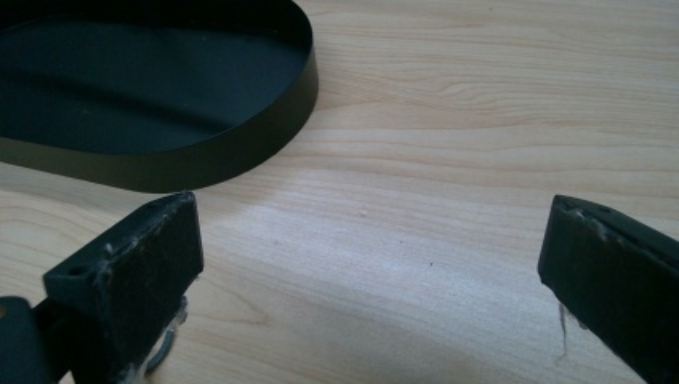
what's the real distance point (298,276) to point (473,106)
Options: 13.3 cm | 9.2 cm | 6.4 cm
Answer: 13.3 cm
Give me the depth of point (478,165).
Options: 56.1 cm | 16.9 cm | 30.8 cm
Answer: 16.9 cm
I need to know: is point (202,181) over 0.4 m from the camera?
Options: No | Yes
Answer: No
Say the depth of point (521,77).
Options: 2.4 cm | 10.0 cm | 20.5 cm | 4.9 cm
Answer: 20.5 cm
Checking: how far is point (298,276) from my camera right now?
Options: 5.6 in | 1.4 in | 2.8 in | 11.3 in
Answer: 5.6 in
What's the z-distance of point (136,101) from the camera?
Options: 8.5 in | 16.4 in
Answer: 8.5 in
